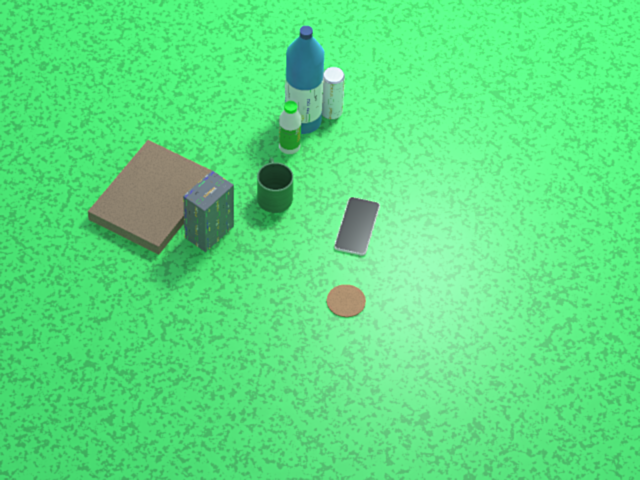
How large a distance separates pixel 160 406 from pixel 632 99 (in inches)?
55.62

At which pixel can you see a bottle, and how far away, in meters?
[305, 78], 4.561 meters

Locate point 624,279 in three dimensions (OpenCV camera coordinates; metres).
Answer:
(0.685, 0.089, 4.491)

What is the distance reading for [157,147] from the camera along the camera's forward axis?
15.212 feet

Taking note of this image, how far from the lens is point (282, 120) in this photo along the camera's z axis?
15.095 feet

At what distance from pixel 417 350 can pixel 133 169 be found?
79.5cm

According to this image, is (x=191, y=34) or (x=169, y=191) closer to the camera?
(x=169, y=191)

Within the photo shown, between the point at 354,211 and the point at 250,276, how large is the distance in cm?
29.8

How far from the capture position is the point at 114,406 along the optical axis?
424.7cm

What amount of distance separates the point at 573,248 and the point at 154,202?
0.959 meters

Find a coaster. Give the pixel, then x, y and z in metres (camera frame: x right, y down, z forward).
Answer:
(346, 300), at (0.059, 0.134, 4.427)

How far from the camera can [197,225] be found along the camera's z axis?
444.2 centimetres

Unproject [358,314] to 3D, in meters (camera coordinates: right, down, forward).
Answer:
(0.085, 0.165, 4.411)

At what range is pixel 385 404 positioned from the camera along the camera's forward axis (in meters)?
4.272

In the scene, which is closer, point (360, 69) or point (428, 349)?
point (428, 349)

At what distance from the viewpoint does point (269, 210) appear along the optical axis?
14.990ft

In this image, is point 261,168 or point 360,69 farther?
point 360,69

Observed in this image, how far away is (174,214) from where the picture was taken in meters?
4.520

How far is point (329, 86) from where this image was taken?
4651 millimetres
